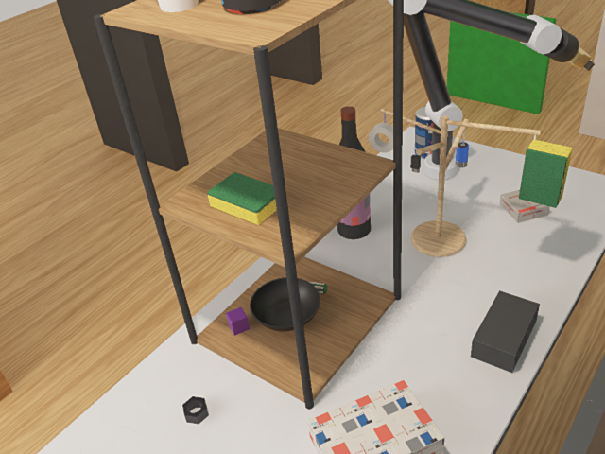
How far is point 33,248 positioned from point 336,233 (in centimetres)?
161.2

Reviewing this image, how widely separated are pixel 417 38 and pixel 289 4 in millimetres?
609

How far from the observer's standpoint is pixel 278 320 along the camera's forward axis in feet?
3.862

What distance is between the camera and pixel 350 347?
1.112 m

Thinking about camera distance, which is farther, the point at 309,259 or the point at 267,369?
the point at 309,259

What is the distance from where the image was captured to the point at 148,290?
2.230 metres

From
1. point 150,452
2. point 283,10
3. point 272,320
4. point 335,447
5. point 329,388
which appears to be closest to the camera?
point 283,10

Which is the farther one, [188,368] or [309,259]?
[309,259]

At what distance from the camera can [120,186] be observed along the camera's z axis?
9.223 feet

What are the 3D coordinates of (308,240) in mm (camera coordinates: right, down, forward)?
(9, 20, 877)

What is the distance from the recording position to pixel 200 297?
85.71 inches

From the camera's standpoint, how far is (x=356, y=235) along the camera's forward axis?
53.63 inches

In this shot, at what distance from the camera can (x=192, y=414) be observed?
1.015m

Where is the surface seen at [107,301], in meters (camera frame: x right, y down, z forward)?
(-0.702, 0.267, 2.206)

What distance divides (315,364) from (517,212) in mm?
591

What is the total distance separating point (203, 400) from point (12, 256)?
1.753 meters

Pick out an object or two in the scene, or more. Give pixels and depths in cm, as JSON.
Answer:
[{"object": "battery", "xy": [461, 155], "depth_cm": 131.1}, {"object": "sponge", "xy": [544, 173], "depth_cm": 107.1}, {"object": "block", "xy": [237, 321], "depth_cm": 114.3}]

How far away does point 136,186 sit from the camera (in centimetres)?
279.8
